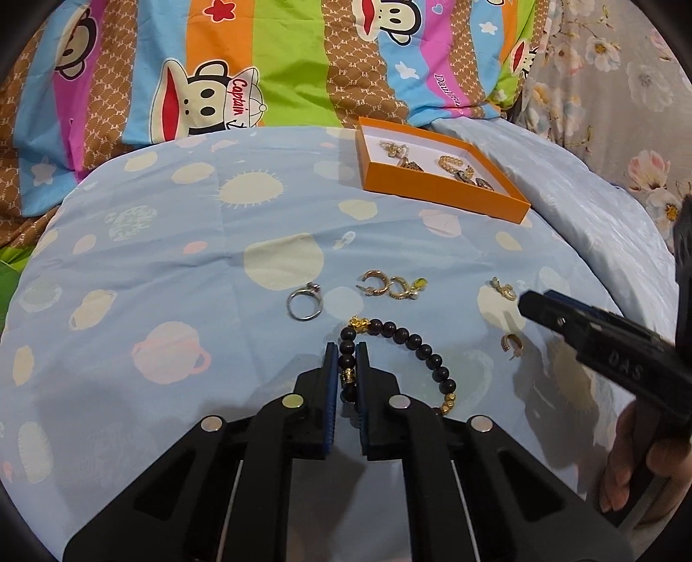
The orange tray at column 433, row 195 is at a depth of 259 mm.
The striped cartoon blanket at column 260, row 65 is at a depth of 351 mm.
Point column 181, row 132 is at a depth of 339 mm.
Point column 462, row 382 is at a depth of 135 mm.
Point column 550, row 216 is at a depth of 305 mm.
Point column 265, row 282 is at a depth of 162 mm.
